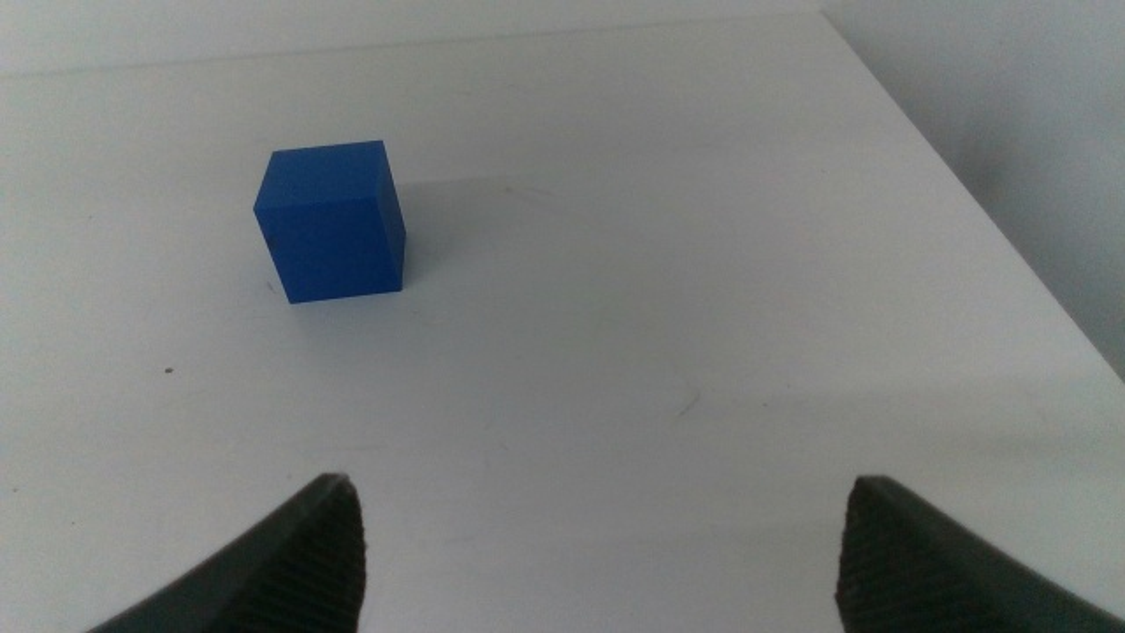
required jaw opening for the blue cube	6.4 cm
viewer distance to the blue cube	34.1 cm
